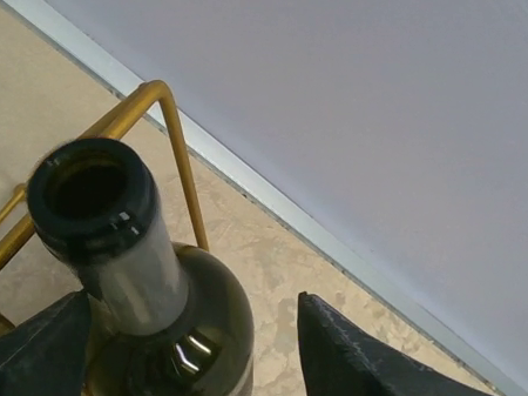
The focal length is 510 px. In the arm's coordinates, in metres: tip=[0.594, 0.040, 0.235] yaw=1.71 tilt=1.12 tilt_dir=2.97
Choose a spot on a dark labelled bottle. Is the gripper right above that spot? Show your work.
Dark labelled bottle: at (173, 334)
Spot straight below the gripper: (181, 301)
Offset right in the picture ~ 0.003 m
Offset up in the picture ~ -0.010 m
Picture right, in the arm's axes = (cos(yaw), sin(yaw)) = (cos(1.71), sin(1.71)) = (-0.139, 0.990)
Picture up, in the arm's axes = (-sin(yaw), cos(yaw)) = (-0.990, -0.139)
Move = offset right * picture right + offset up * picture up = 0.003 * (-0.139, 0.990) + (-0.010) * (-0.990, -0.139) = (0.009, 0.004) m
Target = tip + move = (0.594, 0.040) + (0.009, 0.004) = (0.603, 0.044) m
Distance to move = sqrt(0.009**2 + 0.004**2) = 0.010 m
Lined up (within 0.02 m)? 0.010 < 0.02, so yes
